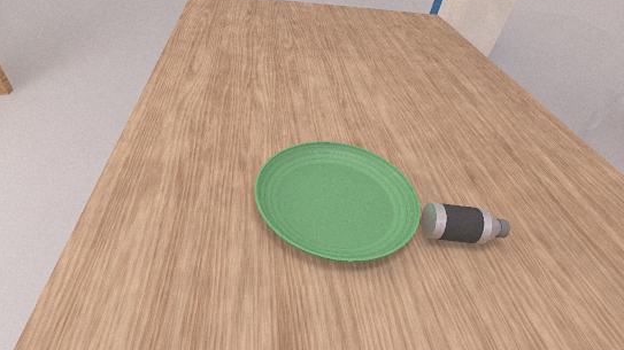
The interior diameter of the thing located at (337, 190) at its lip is 10.6 inches.
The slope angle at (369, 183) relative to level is 2 degrees.
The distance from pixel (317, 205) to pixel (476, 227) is 9.7 inches.
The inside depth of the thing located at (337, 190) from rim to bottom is 1.0 inches.
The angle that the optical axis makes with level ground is 41 degrees.
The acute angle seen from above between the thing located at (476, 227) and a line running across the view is 2 degrees.
